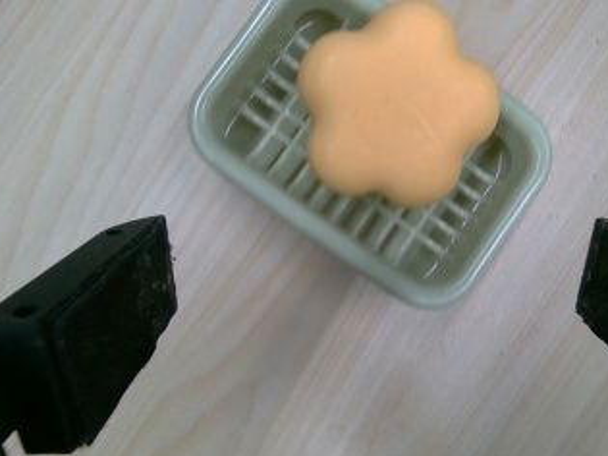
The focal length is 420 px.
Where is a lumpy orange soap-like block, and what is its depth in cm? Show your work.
Pixel: (400, 97)
Opposite edges: (310, 153), (485, 68)
Apparent span = √((485 − 310)² + (153 − 68)²) = 195 px
Real span ≈ 5.7 cm
Depth = focal length × real span ÷ apparent span = 420 × 5.7 ÷ 195 = 12.3 cm
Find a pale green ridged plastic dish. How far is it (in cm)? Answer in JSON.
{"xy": [423, 250], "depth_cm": 16.5}
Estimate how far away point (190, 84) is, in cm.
17.6
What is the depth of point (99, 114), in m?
0.17
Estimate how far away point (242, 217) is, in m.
0.18
